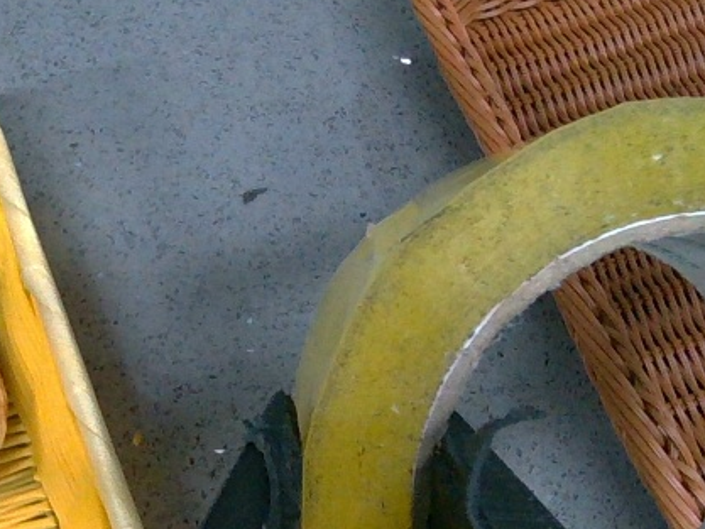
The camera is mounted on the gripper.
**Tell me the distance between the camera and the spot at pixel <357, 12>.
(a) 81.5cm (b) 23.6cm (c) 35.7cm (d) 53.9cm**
(c) 35.7cm

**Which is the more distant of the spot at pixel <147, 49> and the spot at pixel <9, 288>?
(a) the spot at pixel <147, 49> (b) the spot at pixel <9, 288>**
(a) the spot at pixel <147, 49>

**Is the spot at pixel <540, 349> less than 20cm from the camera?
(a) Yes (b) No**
(b) No

